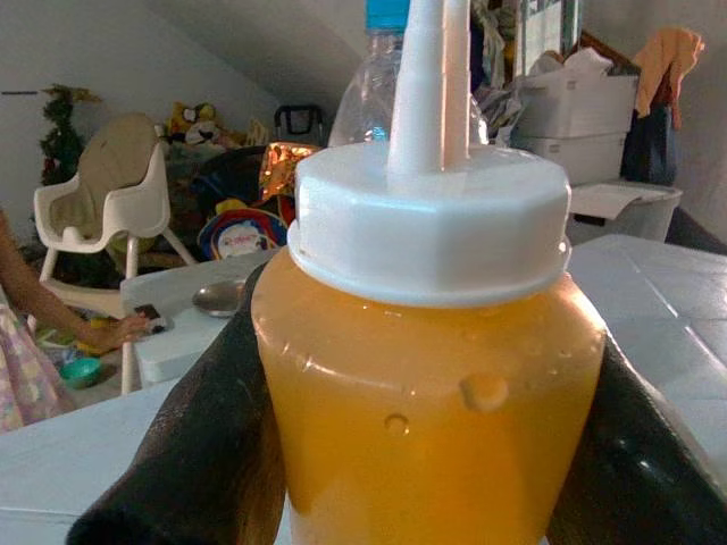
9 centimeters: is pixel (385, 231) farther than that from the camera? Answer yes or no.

No.

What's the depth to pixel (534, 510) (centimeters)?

6.2 centimeters.

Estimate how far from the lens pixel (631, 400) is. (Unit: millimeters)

59 millimeters.

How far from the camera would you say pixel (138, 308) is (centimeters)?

104.9 centimeters.

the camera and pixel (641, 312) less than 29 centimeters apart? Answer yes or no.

No.

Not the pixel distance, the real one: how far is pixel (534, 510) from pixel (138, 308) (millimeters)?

1126 millimeters.

